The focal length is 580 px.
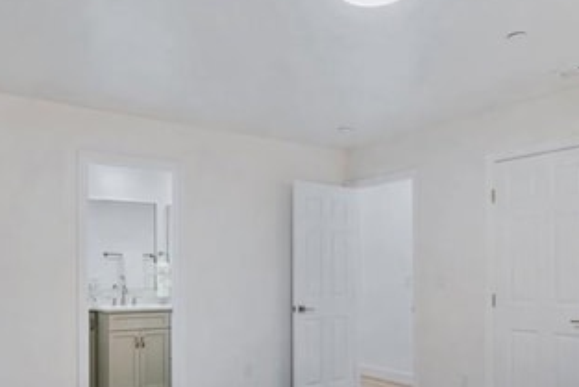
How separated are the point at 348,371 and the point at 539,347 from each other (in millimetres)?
1884

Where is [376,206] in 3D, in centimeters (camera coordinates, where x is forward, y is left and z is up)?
(670, -100, -17)

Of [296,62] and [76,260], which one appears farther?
[76,260]

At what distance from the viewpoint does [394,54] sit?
3230mm

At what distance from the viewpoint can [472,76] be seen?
3.58 meters

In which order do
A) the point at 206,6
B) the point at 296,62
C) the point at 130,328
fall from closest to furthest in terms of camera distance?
the point at 206,6
the point at 296,62
the point at 130,328

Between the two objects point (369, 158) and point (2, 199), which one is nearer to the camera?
point (2, 199)

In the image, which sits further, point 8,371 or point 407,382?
point 407,382

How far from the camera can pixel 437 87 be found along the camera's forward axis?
3785 millimetres

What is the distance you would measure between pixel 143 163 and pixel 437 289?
8.09 feet

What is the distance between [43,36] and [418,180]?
9.79ft

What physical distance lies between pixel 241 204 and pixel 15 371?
6.99ft

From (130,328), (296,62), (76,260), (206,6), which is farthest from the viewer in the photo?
(130,328)

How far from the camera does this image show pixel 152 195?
6.11 meters

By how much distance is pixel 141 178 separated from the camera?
19.8 feet

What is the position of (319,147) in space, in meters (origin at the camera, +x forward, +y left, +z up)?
(5.40, -0.27, 0.41)

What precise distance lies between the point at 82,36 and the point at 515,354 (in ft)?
11.0

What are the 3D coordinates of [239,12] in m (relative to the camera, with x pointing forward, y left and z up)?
(2.69, 0.23, 0.81)

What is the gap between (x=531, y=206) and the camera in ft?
13.0

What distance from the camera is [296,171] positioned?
17.2 ft

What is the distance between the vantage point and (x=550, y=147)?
12.7ft

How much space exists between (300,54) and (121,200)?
11.1 ft

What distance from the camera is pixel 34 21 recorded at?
2780mm
